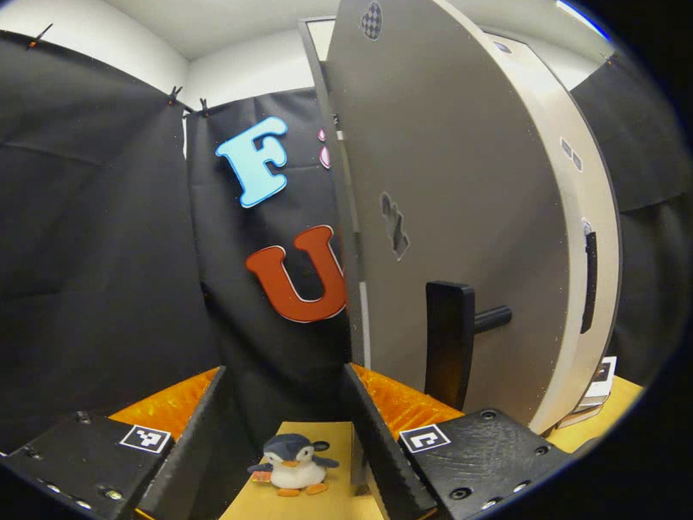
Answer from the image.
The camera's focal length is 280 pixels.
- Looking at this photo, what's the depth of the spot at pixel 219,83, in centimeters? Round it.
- The spot at pixel 219,83 sits about 106 cm away.
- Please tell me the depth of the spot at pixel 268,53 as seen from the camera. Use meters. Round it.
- Depth: 1.07 m.
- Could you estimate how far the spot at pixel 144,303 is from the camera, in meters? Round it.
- It's 0.58 m away.
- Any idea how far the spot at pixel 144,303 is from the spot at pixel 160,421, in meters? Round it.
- Straight line: 0.69 m.
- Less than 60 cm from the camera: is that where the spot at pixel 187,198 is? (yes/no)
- No
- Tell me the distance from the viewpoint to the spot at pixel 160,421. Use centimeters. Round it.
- Depth: 7 cm.
